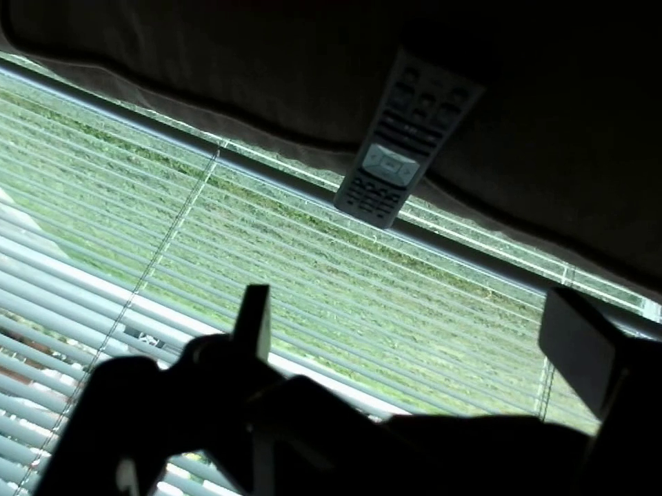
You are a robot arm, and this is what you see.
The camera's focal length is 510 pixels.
Input: ok so point [588, 339] and point [504, 195], which one is further away from the camera in this shot
1. point [588, 339]
2. point [504, 195]
Output: 2. point [504, 195]
Input: Estimate depth: point [370, 30].
1. 63.2 centimeters
2. 29.5 centimeters
Output: 2. 29.5 centimeters
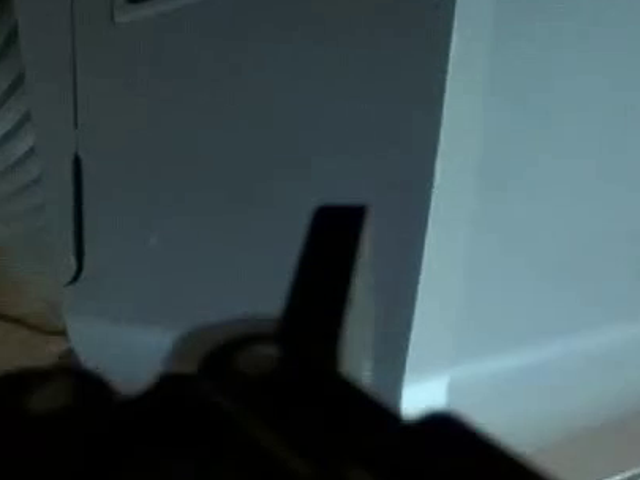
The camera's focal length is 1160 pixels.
Input: ok so point [561, 384] and point [261, 256], which one is further away from the camera in this shot
1. point [261, 256]
2. point [561, 384]
Output: 1. point [261, 256]
Input: Estimate depth: point [490, 125].
1. 117.8 centimeters
2. 51.7 centimeters
3. 34.2 centimeters
4. 78.0 centimeters
Output: 3. 34.2 centimeters
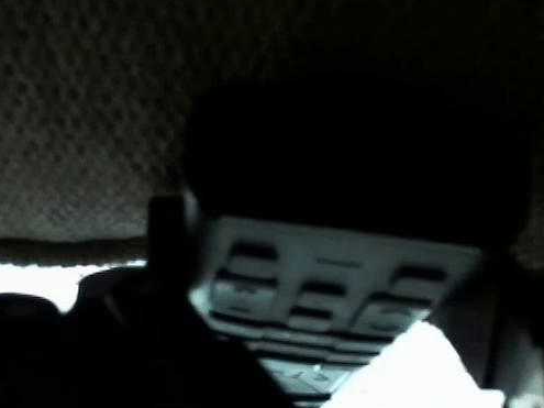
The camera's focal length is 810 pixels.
Input: ok so point [340, 338] and point [230, 40], which one is further away from the camera in this shot
1. point [340, 338]
2. point [230, 40]
Output: 1. point [340, 338]
Input: Estimate depth: point [65, 141].
1. 30.8 centimeters
2. 14.6 centimeters
3. 3.3 centimeters
4. 7.0 centimeters
Output: 2. 14.6 centimeters
